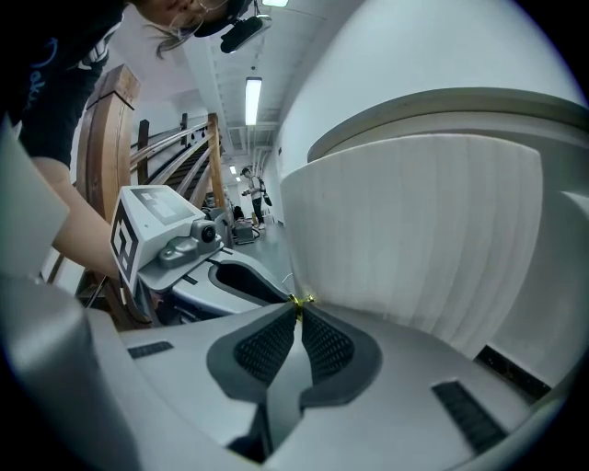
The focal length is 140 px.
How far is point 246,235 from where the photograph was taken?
95.52 inches

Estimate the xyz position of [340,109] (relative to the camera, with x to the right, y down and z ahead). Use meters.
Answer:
(0.395, -1.092, 0.933)

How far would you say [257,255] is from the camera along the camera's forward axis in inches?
78.29

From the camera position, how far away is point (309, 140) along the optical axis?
5.266 feet

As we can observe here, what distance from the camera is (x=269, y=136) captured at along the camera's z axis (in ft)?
10.386

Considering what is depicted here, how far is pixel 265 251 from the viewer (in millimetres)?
2134

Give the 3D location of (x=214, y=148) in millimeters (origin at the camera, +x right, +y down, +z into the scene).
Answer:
(-1333, -1441, 1896)

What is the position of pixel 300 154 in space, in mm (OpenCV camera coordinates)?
(77, -1258, 1969)

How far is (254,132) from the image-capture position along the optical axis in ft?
9.080

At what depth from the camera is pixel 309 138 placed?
1.595 meters

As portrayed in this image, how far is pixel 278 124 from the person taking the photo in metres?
2.612

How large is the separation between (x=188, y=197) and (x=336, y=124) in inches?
65.18

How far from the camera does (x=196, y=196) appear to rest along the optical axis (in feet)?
4.328
